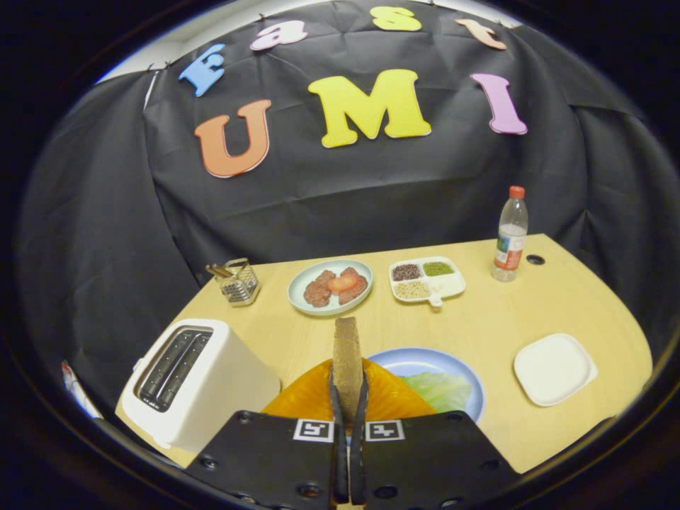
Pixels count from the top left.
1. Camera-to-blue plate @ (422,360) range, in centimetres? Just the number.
27.9
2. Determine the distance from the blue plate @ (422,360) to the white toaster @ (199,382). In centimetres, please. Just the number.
28.7
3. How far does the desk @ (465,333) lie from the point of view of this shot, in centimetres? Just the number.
32.5
